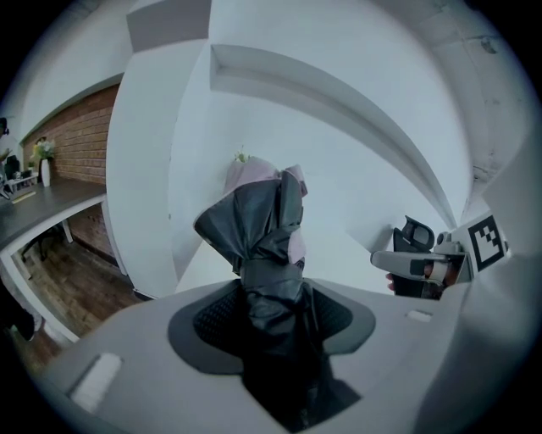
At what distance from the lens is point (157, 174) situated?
36.6cm

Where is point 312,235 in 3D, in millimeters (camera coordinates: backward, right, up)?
(-623, 203, -97)

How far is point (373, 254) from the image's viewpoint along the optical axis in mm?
155

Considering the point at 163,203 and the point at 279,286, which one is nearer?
the point at 279,286

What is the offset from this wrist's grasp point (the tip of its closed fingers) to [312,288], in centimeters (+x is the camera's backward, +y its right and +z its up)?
(2.1, 2.3, -0.3)

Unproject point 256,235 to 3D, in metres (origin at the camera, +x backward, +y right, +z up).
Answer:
(-0.097, -0.012, -0.015)

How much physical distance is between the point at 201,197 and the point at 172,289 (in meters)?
0.568

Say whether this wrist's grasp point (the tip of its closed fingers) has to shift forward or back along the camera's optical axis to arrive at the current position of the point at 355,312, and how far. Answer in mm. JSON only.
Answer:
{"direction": "back", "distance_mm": 58}

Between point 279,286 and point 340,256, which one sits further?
point 340,256

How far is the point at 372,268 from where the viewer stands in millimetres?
453

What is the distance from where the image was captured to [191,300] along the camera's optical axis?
63 mm

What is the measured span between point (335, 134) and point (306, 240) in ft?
1.899

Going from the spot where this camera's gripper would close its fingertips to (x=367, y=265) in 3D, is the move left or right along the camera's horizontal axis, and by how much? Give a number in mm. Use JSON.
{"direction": "right", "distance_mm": 417}

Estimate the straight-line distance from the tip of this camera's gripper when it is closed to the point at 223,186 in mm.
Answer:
582

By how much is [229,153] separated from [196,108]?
247 millimetres

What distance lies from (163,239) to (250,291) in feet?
1.944

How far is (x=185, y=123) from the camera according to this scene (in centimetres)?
36.3

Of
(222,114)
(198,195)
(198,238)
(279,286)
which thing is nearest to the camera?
(279,286)

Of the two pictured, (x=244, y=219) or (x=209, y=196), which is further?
(x=209, y=196)

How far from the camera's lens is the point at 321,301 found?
0.257ft

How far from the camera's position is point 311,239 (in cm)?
57.6

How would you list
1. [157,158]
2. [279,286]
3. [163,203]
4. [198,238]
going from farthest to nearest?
[198,238], [163,203], [157,158], [279,286]

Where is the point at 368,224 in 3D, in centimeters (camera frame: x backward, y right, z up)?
(-82.3, 72.6, -6.1)

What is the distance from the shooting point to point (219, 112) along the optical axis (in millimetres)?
472

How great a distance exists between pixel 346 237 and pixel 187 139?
0.977 meters

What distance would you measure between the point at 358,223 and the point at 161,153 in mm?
1142

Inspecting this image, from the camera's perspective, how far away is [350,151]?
0.617 meters
